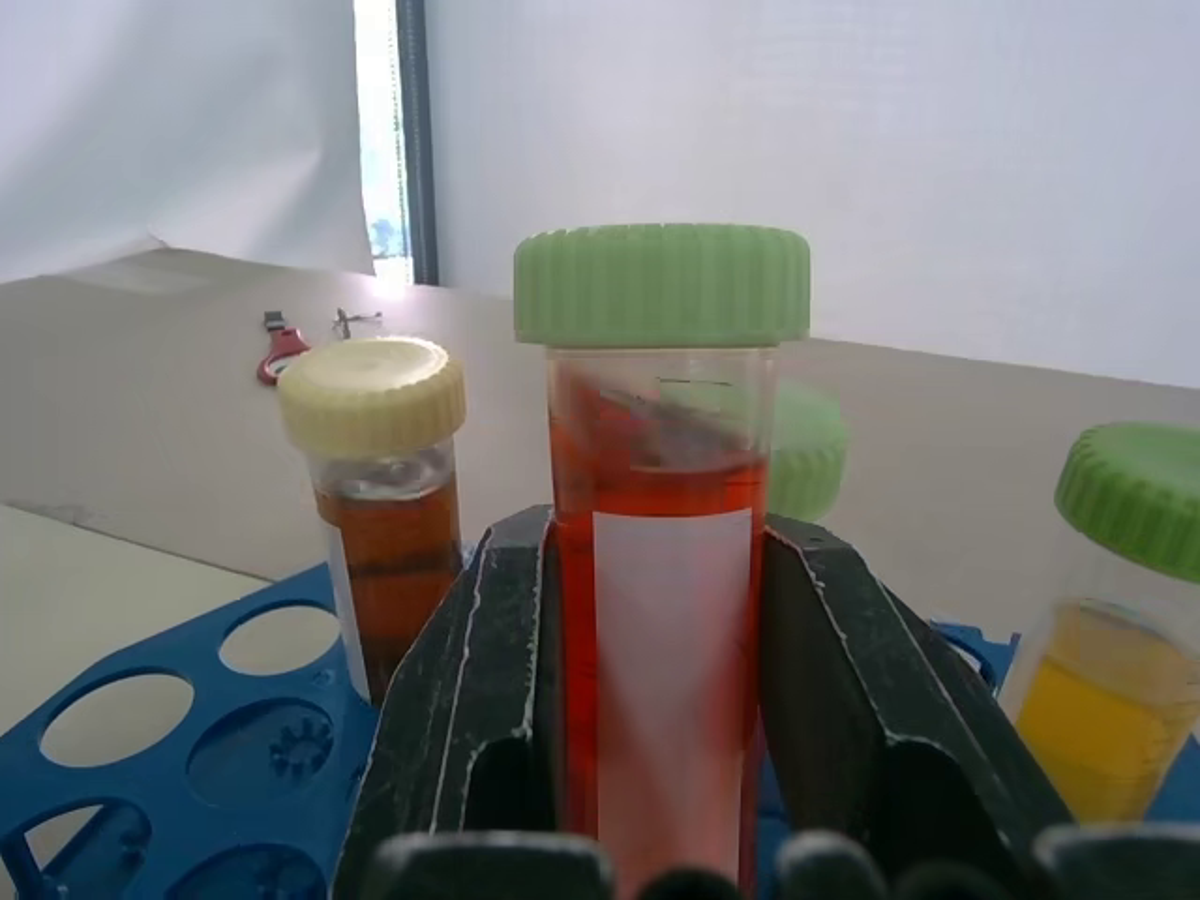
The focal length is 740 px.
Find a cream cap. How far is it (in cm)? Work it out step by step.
Pixel: (377, 398)
Endpoints: (281, 406), (464, 390)
Size in the image = sqrt((464 - 281)^2 + (406 - 390)^2) = 184 px
Actual size: about 3.3 cm
Depth = focal length * actual size / size in the image = 740 * 3.3 / 184 = 13.3 cm
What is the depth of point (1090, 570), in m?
0.119
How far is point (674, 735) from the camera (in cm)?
8.4
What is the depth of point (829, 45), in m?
0.720
